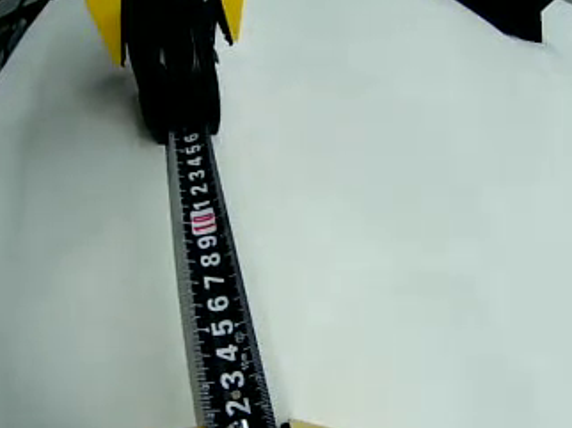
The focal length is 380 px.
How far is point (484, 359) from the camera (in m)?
0.132
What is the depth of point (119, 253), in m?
0.172
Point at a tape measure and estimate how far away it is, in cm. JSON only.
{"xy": [235, 411], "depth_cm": 11.7}
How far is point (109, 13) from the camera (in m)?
0.165
